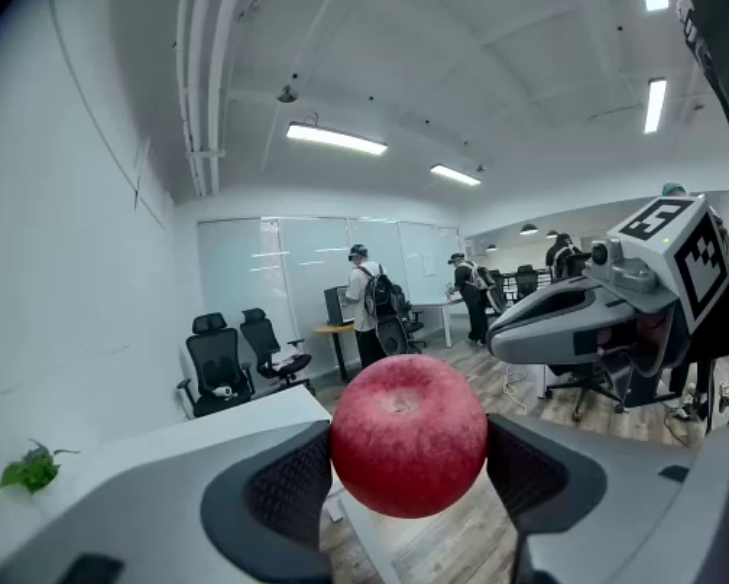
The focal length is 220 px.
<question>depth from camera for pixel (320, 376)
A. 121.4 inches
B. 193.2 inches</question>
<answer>A.</answer>
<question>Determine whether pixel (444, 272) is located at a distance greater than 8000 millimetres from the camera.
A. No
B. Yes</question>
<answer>A.</answer>
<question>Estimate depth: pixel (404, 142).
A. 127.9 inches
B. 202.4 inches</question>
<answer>A.</answer>
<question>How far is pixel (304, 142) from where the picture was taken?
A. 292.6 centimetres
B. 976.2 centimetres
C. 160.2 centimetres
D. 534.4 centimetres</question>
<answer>A.</answer>
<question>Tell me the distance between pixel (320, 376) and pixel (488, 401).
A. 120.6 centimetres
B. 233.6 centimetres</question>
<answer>B.</answer>
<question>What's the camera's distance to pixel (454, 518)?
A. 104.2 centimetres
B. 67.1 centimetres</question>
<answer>B.</answer>
